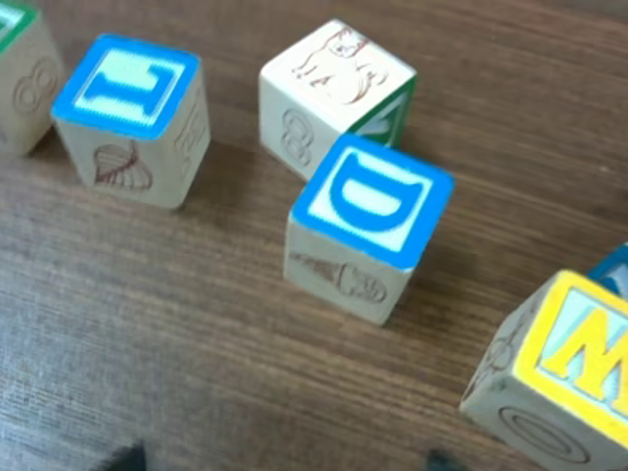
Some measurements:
Input: Please work out how wide the blue block at x=371, y=203 is.
Output: 3.0cm
